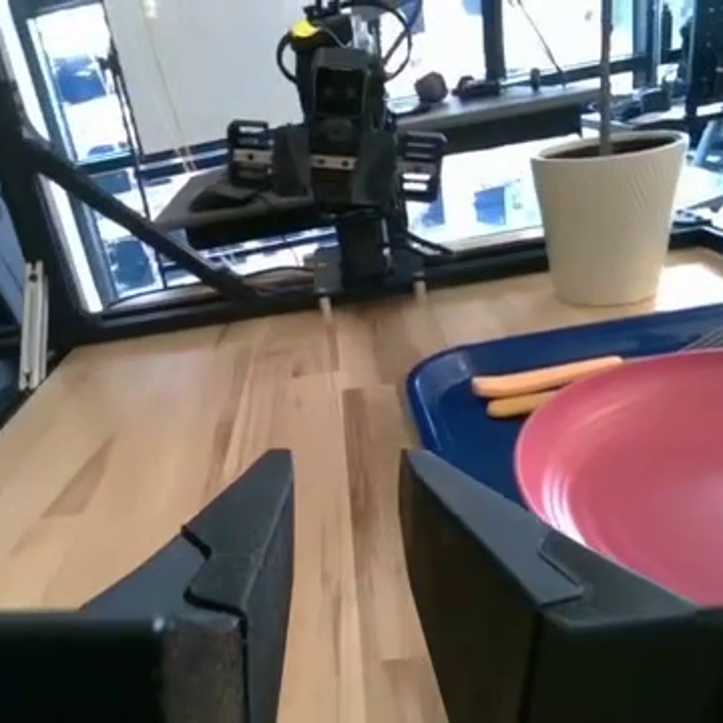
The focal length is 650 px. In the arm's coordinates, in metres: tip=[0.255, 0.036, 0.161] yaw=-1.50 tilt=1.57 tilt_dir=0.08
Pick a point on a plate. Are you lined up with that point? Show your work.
Plate: pixel (717, 462)
Spot straight below the gripper: below the picture
Gap right in the picture: about 0.198 m
Gap up in the picture: about 0.217 m
Picture right, in the arm's axes = (cos(yaw), sin(yaw)) = (cos(-1.50), sin(-1.50)) = (0.071, -0.997)
Picture up, in the arm's axes = (-sin(yaw), cos(yaw)) = (0.997, 0.071)
Move = gap right * picture right + gap up * picture up = 0.198 * (0.071, -0.997) + 0.217 * (0.997, 0.071) = (0.230, -0.182) m
Goal = tip + move = (0.255, 0.036) + (0.230, -0.182) = (0.485, -0.146) m
Distance to move = sqrt(0.230^2 + (-0.182)^2) = 0.293 m
Lined up (within 0.02 m)? 0.293 >= 0.02, so no
